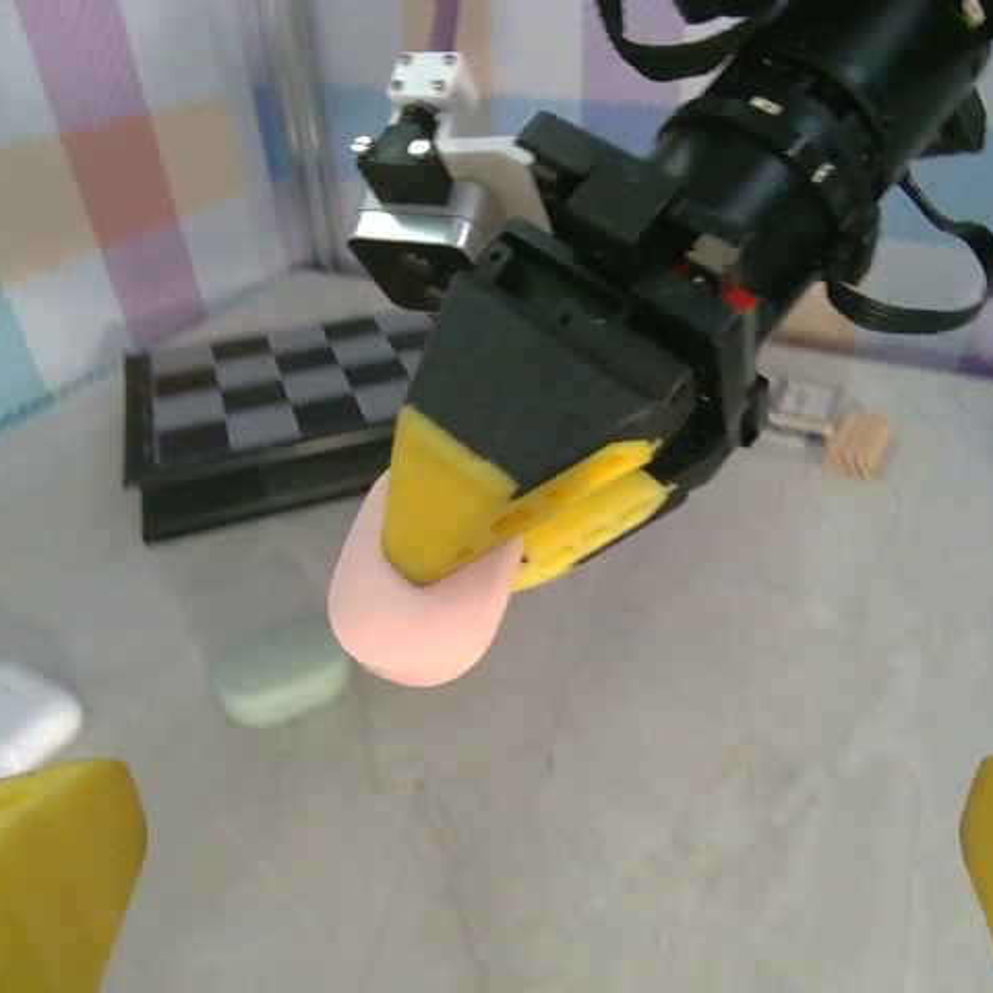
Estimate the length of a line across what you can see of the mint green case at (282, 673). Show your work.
Actual size ≈ 4.1 cm
Edges: (264, 632), (301, 715)
Apparent size = √((301 − 264)² + (715 − 632)²) = 91 px
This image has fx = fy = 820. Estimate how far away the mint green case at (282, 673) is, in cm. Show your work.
Depth = focal length × actual size / apparent size = 820 × 4.1 / 91 = 36.9 cm
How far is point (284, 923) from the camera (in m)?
0.285
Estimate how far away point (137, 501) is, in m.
0.497
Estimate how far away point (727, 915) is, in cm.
28.6
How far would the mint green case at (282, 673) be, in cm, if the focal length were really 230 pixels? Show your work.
Depth = focal length × actual size / apparent size = 230 × 4.1 / 91 = 10.4 cm
